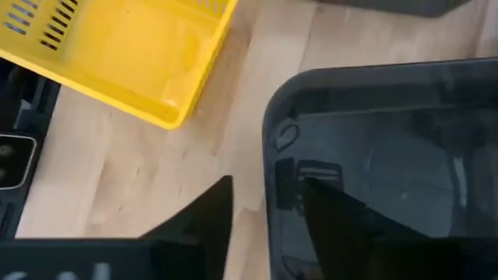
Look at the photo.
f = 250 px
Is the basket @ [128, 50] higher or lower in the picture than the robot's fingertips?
Higher.
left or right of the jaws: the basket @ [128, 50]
Left.
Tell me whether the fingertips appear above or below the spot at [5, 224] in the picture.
Above.
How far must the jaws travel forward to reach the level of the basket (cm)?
13.2 centimeters.
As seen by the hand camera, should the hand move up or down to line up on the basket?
Up.
